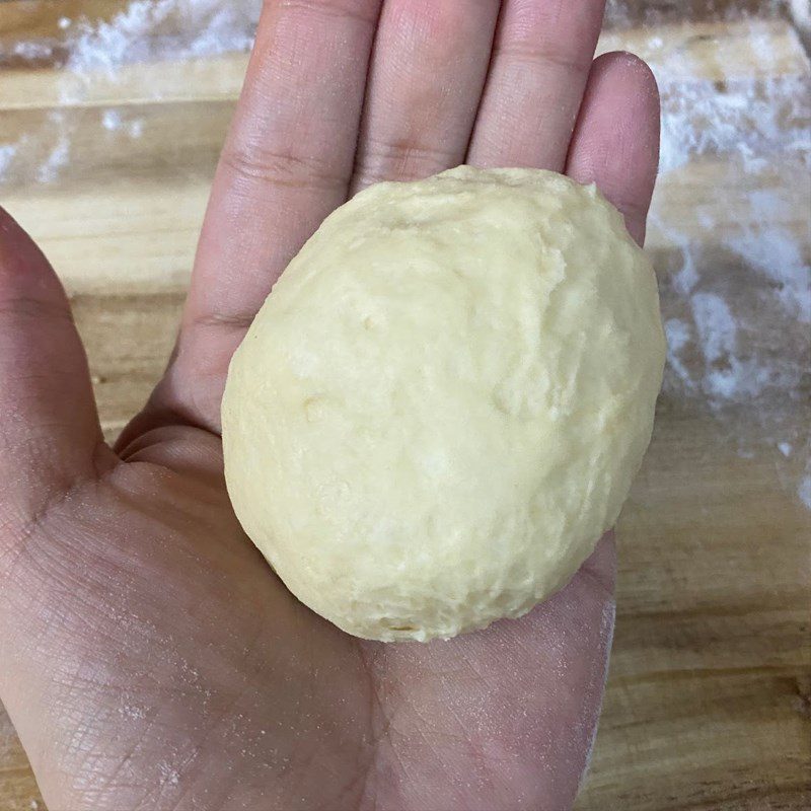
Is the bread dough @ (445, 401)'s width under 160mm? yep
